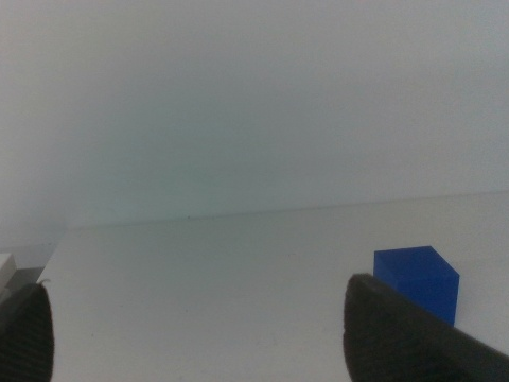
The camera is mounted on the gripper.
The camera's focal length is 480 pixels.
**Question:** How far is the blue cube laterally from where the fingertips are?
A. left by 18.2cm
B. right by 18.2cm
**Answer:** B.

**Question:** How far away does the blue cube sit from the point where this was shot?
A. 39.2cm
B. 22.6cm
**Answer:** A.

